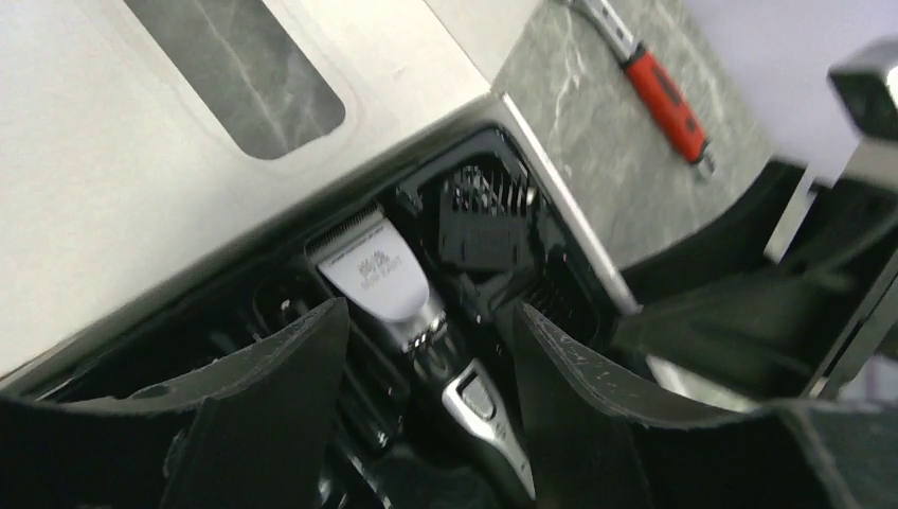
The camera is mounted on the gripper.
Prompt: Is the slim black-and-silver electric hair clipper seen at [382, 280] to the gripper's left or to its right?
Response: Left, no doubt.

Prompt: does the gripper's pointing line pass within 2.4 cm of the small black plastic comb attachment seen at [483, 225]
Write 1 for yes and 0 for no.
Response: 0

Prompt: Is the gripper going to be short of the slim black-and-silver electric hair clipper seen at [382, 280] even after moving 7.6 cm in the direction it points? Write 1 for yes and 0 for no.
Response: 0

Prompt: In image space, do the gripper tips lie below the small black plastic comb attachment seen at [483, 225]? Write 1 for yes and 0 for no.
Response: 1.

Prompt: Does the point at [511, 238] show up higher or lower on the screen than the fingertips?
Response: In the picture, the point at [511, 238] appears higher than the fingertips.

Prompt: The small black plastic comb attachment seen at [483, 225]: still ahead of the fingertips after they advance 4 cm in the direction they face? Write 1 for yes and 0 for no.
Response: 1

